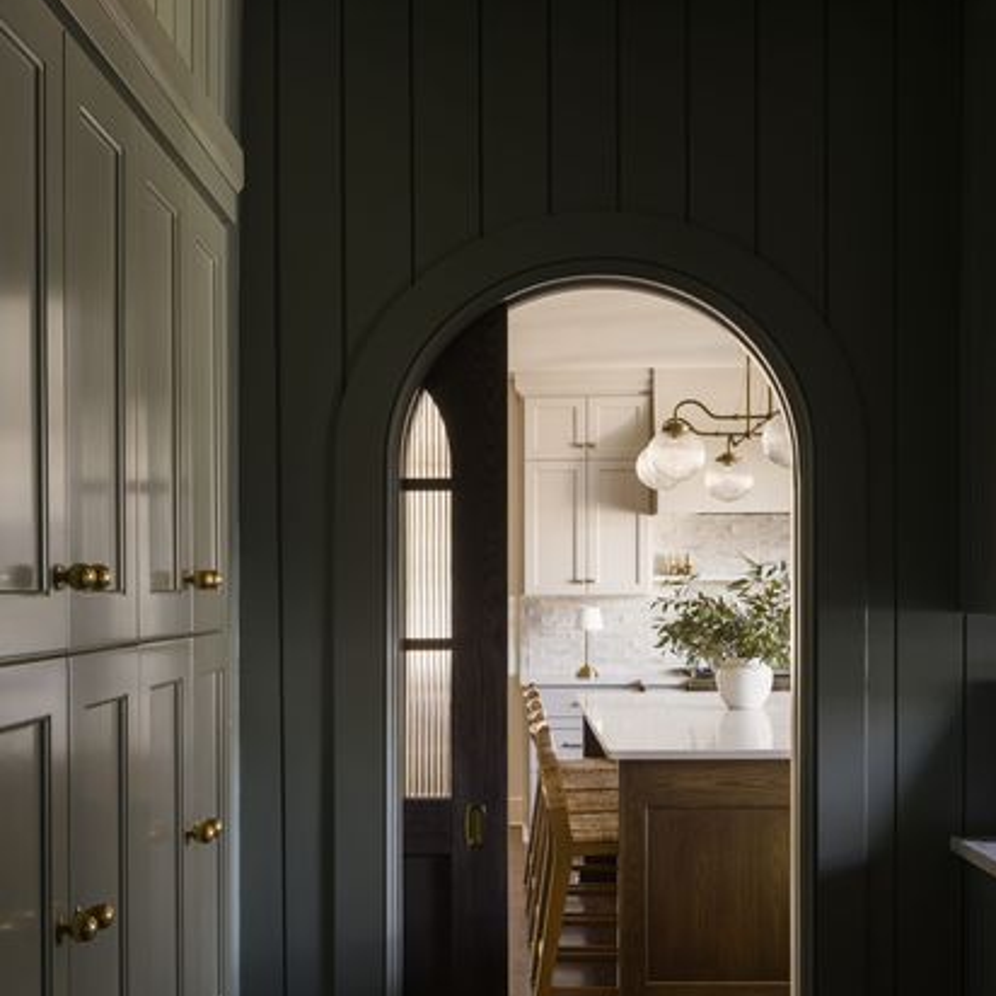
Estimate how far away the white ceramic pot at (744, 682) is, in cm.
652.0
